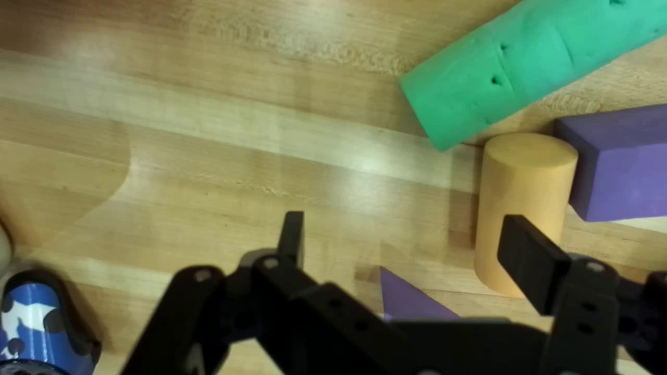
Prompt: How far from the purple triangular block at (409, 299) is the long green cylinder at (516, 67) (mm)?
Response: My estimate is 146 mm.

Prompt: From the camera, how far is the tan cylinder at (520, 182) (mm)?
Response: The camera is 159 mm from the tan cylinder at (520, 182).

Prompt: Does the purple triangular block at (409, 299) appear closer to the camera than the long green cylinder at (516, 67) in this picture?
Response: No

